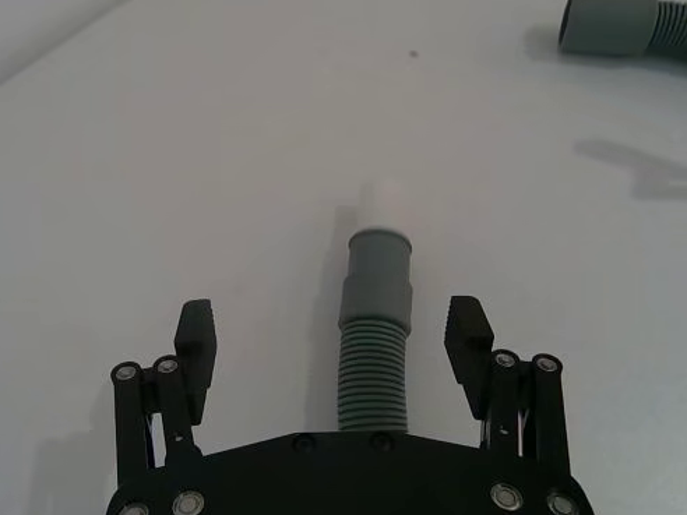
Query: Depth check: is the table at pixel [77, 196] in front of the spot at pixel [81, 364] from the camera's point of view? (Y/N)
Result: N
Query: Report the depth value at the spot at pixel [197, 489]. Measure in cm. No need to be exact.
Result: 10 cm
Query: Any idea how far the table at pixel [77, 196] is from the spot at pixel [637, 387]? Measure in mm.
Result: 217 mm
